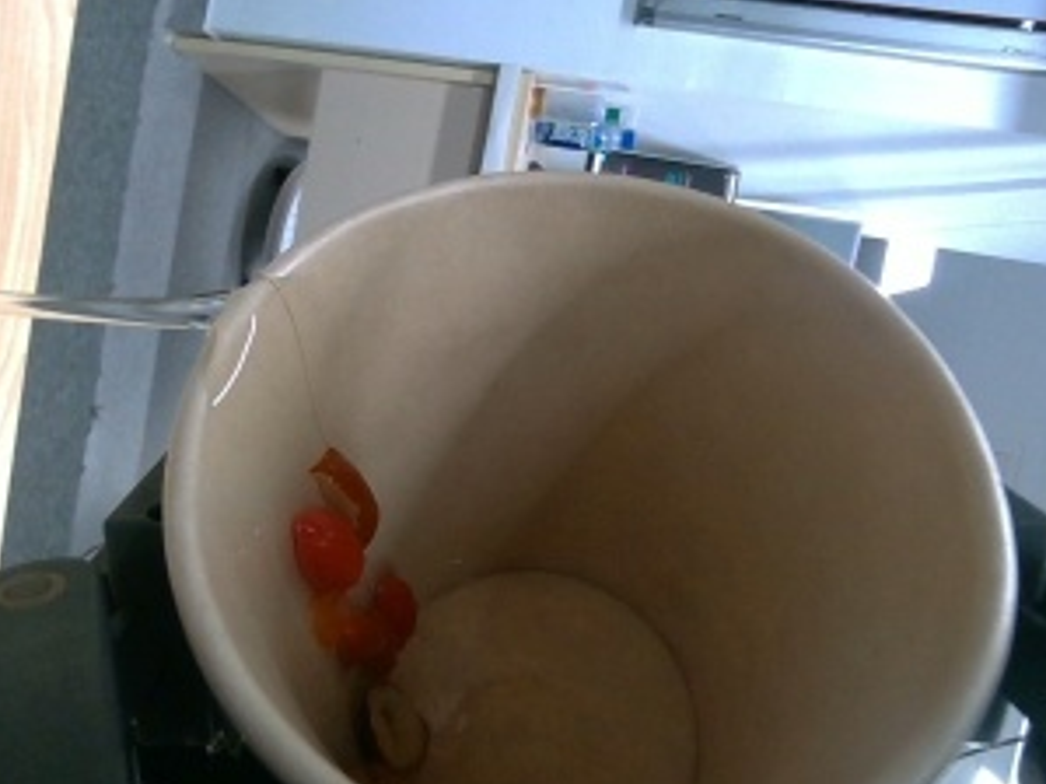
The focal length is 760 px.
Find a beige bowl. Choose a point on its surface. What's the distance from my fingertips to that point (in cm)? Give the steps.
Where the fingertips would meet: at (533, 439), depth ≈ 11.2 cm
Beige bowl: at (631, 400), depth ≈ 12.5 cm
Forward = object depth - fingertip depth = 12.5 - 11.2 = 1.3 cm
Right of the fingertips ≈ 1.7 cm
Down from the fingertips ≈ -0.5 cm
Straight-line distance = sqrt(forward^2 + right^2 + down^2) = sqrt(1.3^2 + 1.7^2 + (-0.5)^2) = 2.2 cm
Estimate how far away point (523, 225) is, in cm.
10.1
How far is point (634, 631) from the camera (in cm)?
15.1
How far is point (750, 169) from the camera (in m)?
1.769
